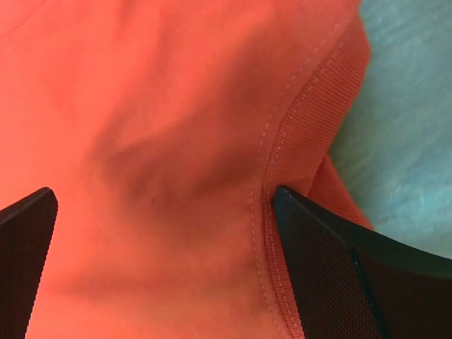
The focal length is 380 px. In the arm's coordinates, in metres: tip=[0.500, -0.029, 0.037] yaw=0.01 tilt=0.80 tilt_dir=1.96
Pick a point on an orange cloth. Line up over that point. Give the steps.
Orange cloth: at (159, 66)
Spot straight below the gripper: (182, 181)
Offset right in the image ≈ -0.009 m
Offset up in the image ≈ 0.051 m
Image right, in the arm's axes = (cos(yaw), sin(yaw)) = (cos(0.01), sin(0.01)) = (1.000, 0.010)
Image up, in the arm's axes = (-sin(yaw), cos(yaw)) = (-0.010, 1.000)
Move = offset right × image right + offset up × image up = -0.009 × (1.000, 0.010) + 0.051 × (-0.010, 1.000) = (-0.010, 0.051) m
New position = tip + move = (0.500, -0.029) + (-0.010, 0.051) = (0.490, 0.022) m
Distance to move = √((-0.010)² + 0.051²) = 0.052 m
Lined up before the move (within 0.02 m)? 0.052 ≥ 0.02, so no
